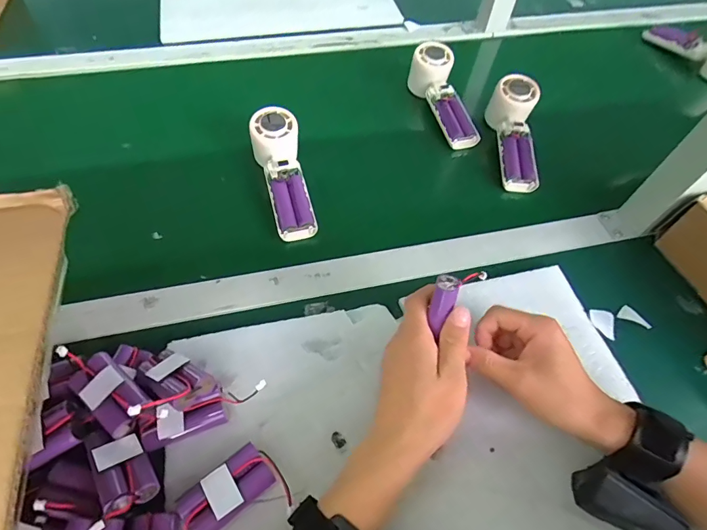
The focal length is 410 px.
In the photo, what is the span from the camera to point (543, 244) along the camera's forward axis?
1.521 feet

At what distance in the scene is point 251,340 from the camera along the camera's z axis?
14.88 inches

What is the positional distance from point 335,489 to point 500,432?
0.496 feet

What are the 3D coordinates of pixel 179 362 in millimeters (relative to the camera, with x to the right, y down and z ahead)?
(-144, 81, 335)

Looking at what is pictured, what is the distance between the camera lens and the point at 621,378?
1.243ft

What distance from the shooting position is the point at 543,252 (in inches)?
18.29

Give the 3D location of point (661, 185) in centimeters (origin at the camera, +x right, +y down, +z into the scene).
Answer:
(45.9, -11.8, 63.1)

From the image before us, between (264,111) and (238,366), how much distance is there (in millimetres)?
299

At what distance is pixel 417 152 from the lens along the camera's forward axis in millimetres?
577

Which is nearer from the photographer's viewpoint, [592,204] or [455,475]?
[455,475]

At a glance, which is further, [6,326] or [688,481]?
[688,481]

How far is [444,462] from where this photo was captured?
334 millimetres

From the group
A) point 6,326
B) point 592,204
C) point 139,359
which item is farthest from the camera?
point 592,204

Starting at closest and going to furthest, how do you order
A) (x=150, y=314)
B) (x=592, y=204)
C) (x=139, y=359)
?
(x=139, y=359)
(x=150, y=314)
(x=592, y=204)

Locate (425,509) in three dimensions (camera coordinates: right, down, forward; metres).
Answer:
(0.055, 0.190, 0.320)

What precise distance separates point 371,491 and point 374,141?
462mm

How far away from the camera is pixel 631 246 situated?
0.47 meters

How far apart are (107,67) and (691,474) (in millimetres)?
836

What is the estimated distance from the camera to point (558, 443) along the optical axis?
1.106ft

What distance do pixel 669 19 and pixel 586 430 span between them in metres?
0.92

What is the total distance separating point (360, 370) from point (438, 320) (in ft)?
0.32

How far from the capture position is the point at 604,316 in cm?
42.0
